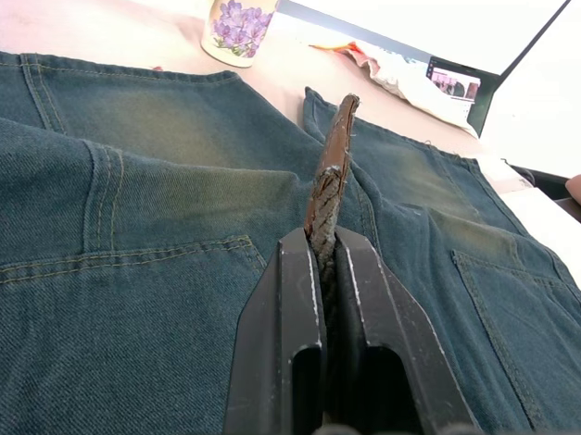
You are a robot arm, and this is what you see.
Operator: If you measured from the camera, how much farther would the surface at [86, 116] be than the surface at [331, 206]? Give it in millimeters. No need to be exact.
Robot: ~171 mm
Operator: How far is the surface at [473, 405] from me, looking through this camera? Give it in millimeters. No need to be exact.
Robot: ~211 mm
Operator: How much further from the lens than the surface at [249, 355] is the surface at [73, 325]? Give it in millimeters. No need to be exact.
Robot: ~93 mm
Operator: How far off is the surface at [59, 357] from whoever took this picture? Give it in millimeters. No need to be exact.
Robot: ~141 mm
